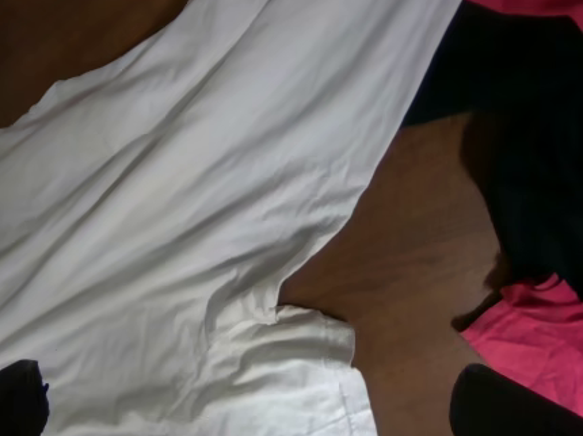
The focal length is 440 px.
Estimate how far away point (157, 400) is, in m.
0.425
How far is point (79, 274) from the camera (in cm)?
43.0
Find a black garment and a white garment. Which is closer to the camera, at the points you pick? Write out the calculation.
Black garment: at (518, 68), depth: about 29.8 cm
White garment: at (91, 248), depth: about 42.0 cm
Compare the depths: 29.8 < 42.0
Closer to the camera: black garment
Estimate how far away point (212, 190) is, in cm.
38.0
